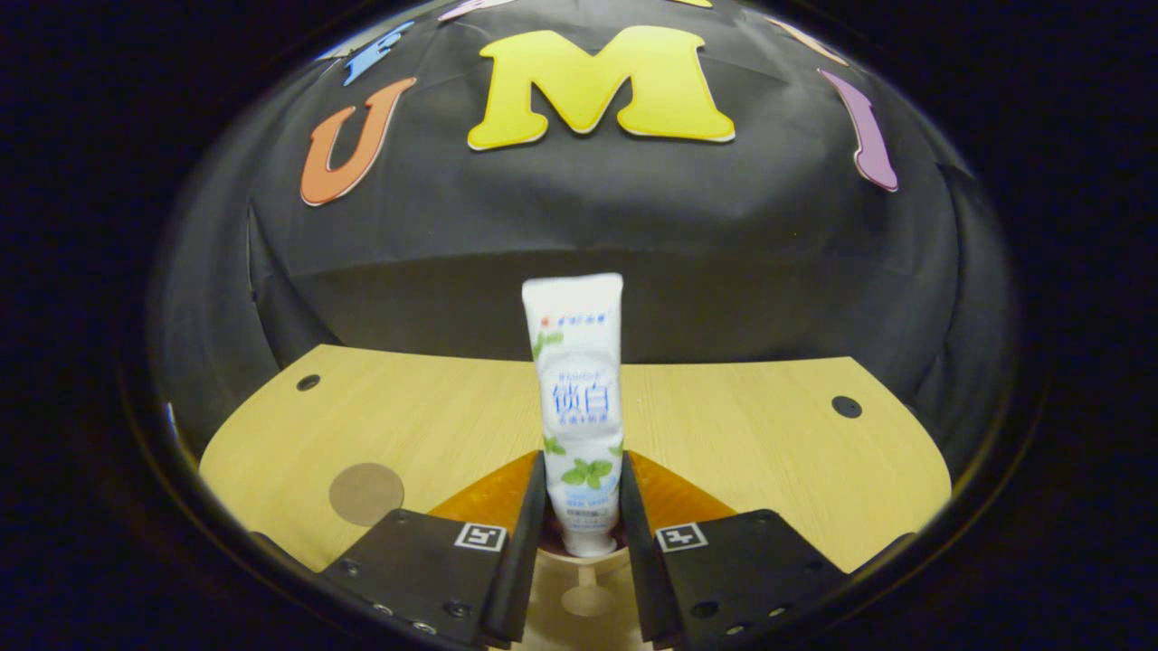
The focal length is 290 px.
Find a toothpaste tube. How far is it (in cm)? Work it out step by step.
Pixel: (579, 408)
Edge pixels: (541, 416), (621, 415)
Size in the image = √((621 − 541)² + (416 − 415)²) = 80 px
Actual size ≈ 3.2 cm
Distance = focal length × actual size / size in the image = 290 × 3.2 / 80 = 11.6 cm
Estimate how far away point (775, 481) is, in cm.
20.4
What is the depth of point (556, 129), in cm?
28.8
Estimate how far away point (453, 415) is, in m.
0.326
